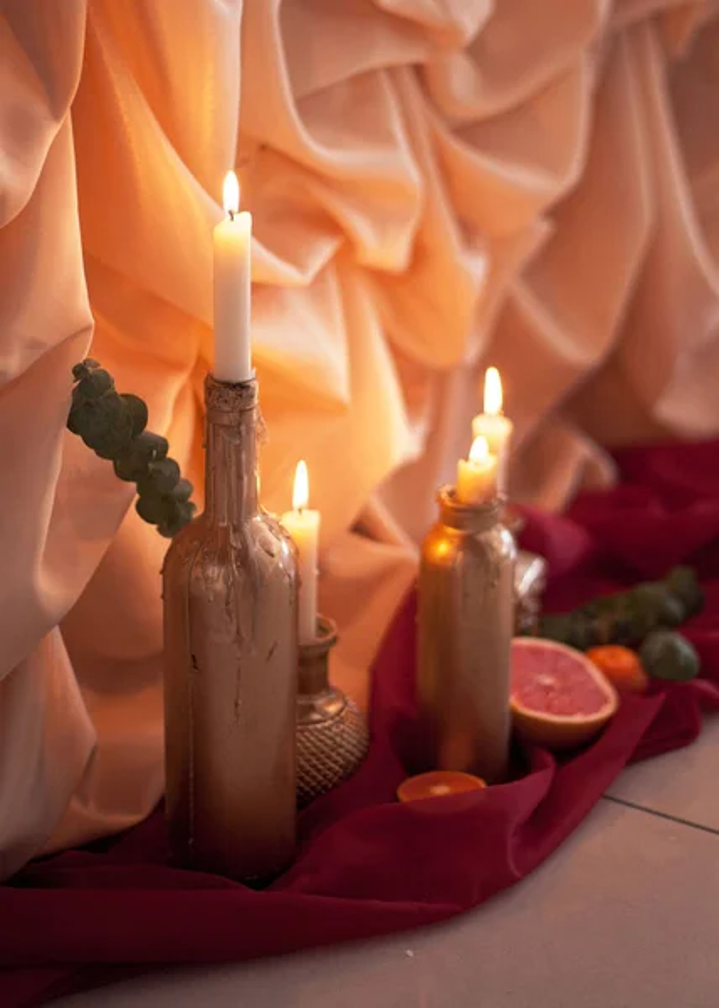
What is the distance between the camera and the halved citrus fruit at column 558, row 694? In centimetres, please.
157.0 cm
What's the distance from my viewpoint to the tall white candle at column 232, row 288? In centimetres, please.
129.2 cm
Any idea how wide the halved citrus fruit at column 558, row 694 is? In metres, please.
0.088 m
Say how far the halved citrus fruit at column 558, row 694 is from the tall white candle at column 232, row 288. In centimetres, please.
43.6 cm
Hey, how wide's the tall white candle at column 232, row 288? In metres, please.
0.021 m
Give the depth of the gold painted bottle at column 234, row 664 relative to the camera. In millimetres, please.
1344 mm
